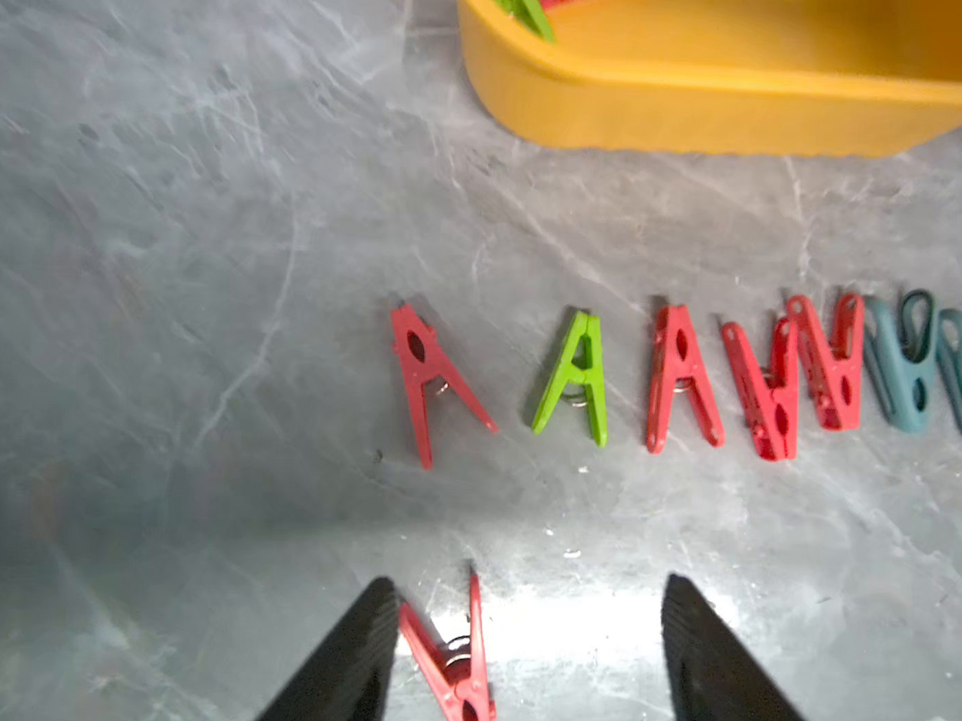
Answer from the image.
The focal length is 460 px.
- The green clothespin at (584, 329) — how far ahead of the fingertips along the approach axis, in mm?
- Approx. 102 mm.
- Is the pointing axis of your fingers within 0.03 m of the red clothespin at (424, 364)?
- nope
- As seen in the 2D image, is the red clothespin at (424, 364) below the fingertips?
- Nope.
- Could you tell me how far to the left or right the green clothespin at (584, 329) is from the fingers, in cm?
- Approximately 1.8 cm to the right.
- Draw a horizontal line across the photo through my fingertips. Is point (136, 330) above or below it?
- In the photo, point (136, 330) is above the fingertips.
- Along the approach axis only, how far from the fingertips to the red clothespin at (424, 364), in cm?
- Close to 8.3 cm.
